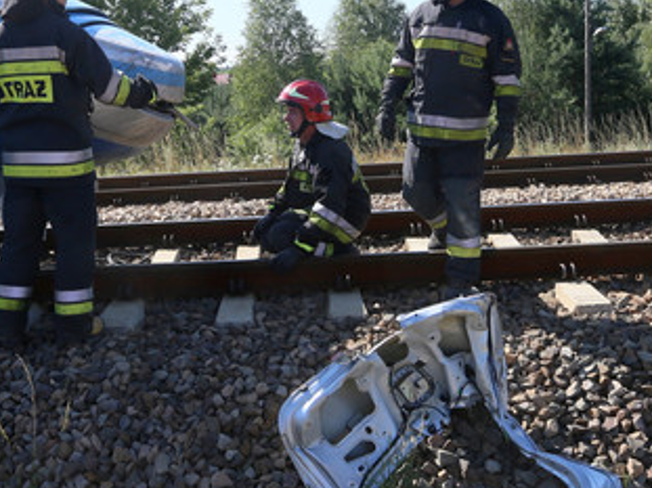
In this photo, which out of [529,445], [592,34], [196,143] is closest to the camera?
[529,445]

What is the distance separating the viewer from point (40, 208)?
15.3 ft

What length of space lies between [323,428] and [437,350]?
60cm

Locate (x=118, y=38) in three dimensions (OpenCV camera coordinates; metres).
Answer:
(-1.26, -1.25, 5.30)

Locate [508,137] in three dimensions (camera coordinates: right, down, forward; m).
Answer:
(1.03, -0.61, 5.26)

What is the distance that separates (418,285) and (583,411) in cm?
169

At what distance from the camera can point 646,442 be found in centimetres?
370

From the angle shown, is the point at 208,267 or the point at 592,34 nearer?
the point at 208,267

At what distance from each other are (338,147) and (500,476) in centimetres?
266

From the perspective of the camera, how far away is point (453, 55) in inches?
206

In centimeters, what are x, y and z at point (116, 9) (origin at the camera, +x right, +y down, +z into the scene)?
(-1092, -1227, 4542)

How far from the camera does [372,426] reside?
358cm

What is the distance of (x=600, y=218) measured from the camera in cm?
698

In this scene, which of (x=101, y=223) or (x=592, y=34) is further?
(x=592, y=34)

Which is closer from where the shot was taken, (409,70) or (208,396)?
(208,396)

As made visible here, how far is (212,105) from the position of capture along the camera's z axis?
6267cm

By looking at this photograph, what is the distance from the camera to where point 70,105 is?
177 inches

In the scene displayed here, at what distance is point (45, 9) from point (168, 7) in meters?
47.2

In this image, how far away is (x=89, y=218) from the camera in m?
4.64

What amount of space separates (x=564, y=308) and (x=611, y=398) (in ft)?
3.82

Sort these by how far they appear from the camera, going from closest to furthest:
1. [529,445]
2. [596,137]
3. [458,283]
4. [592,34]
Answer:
[529,445] < [458,283] < [596,137] < [592,34]

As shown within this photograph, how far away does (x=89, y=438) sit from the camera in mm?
3623

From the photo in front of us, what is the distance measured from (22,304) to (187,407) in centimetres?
125
